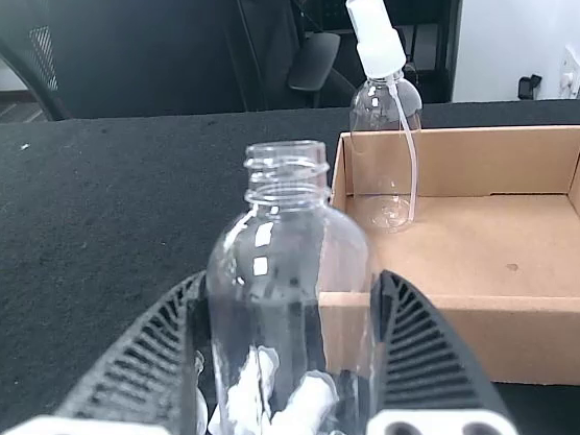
Of the black office chair near (314, 63) and the point at (192, 80), which has the smaller depth?

the point at (192, 80)

Need depth of the point at (408, 5) from the camera. I need it in mm. No need to be exact.

1618 millimeters

Let me know the depth of the white wall near (517, 21). I need it in mm. No need to be exact.

1504 millimeters

For this image, is the camera closer to the point at (385, 387) or not, when compared with the point at (219, 40)?

yes

Does the gap between the lens and the point at (496, 102) exceed 700 millimeters?

no

Which one is deeper in the image, the point at (27, 169) or the point at (107, 196)?

the point at (27, 169)

